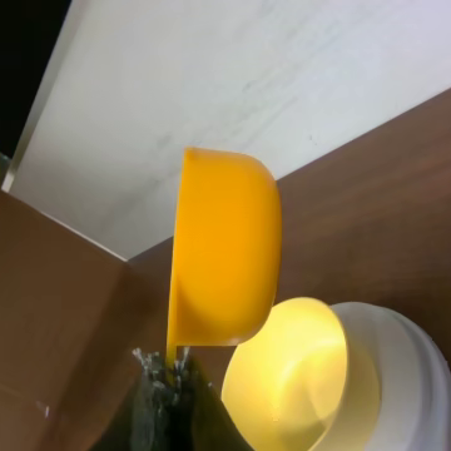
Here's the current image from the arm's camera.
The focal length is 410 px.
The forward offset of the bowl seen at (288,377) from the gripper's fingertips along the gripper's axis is 17.5 centimetres.
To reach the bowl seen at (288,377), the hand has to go right.
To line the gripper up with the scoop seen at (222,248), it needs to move 1.1 centimetres right.
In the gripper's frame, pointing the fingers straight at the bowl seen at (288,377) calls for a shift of 8.8 centimetres right and 17.6 centimetres down.
